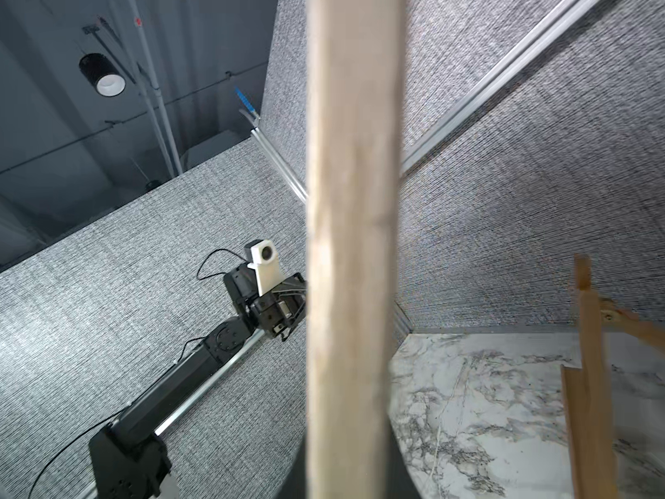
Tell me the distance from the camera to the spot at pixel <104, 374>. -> about 84.4 centimetres
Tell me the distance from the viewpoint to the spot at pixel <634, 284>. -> about 41.5 centimetres
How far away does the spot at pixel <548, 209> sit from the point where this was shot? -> about 45.7 centimetres
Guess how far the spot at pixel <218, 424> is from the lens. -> about 87.6 centimetres
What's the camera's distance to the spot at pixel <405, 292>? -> about 94.9 centimetres
